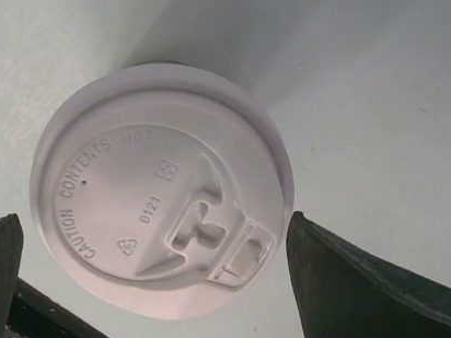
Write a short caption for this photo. Lidded cup between dark gripper fingers
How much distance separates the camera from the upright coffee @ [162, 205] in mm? 153 mm
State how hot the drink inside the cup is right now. Can't tell from the photo.
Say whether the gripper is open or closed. Open.
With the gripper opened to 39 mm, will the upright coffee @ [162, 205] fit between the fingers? No
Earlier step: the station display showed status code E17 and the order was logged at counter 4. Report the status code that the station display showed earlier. The station display showed status code E17.
